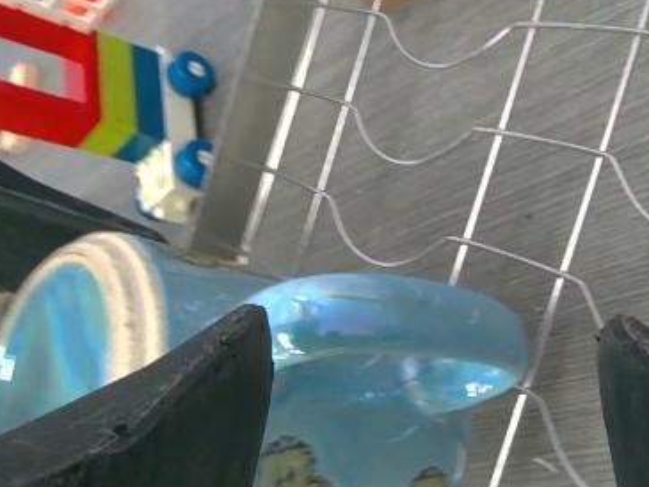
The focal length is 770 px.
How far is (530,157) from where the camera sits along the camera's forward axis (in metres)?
0.297

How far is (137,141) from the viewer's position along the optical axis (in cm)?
46.4

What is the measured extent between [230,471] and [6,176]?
138 millimetres

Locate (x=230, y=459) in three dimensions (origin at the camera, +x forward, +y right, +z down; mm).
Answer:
(127, -14, 35)

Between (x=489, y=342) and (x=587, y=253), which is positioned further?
(x=587, y=253)

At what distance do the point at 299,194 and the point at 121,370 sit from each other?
24.5 centimetres

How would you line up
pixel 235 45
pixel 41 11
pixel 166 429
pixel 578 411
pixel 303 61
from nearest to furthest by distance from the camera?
1. pixel 166 429
2. pixel 578 411
3. pixel 303 61
4. pixel 41 11
5. pixel 235 45

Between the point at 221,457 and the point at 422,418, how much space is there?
0.089 meters

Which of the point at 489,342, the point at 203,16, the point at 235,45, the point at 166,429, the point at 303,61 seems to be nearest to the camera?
the point at 166,429

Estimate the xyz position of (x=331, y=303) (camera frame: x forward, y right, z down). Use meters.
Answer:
(0.162, 0.002, 0.012)

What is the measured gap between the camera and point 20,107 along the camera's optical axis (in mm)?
426

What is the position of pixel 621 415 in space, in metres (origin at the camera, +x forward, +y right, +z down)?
(0.124, 0.050, 0.029)

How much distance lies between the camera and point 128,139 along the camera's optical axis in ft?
1.513

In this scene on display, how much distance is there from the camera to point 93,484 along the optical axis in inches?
3.21

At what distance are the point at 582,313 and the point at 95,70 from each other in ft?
1.027

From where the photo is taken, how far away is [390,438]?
0.647ft

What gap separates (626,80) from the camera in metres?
0.268

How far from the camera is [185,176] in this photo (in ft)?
1.500

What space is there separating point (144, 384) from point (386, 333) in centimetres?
6.6

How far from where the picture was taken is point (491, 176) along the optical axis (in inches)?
12.14

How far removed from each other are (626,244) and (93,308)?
17.5 cm

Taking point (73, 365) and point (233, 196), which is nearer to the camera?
point (73, 365)

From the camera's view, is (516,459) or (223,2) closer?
(516,459)
